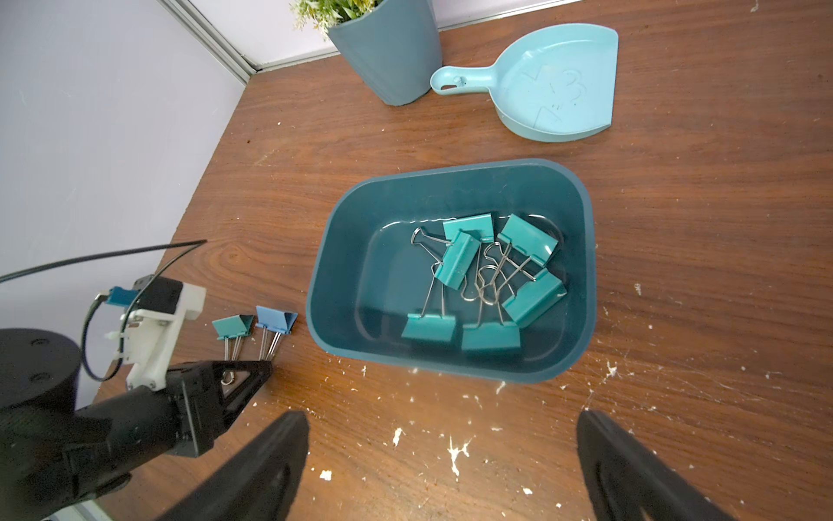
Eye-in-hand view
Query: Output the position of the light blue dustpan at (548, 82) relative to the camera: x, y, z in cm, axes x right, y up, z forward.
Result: [14.4, 19.5, 34.2]
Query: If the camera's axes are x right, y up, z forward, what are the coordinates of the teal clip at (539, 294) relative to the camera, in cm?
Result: [10.2, -2.7, 25.9]
